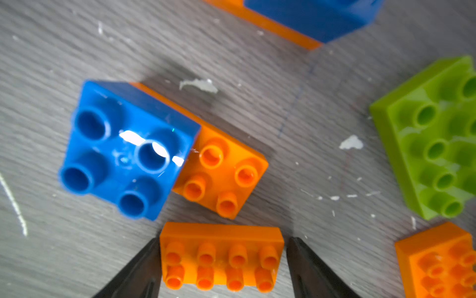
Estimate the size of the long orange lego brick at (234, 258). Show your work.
True size ≈ 6.0 cm
Edges: (160, 255), (280, 260)
Size in pixels = √((280 - 160)² + (260 - 255)²) = 120 px
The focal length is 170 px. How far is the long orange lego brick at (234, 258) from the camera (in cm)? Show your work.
Depth = focal length × true size / size in pixels = 170 × 6.0 / 120 = 8.5 cm
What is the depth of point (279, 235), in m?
0.087
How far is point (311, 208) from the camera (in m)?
0.088
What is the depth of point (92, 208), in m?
0.086
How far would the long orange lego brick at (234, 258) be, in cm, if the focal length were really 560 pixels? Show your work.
Depth = focal length × true size / size in pixels = 560 × 6.0 / 120 = 28.0 cm
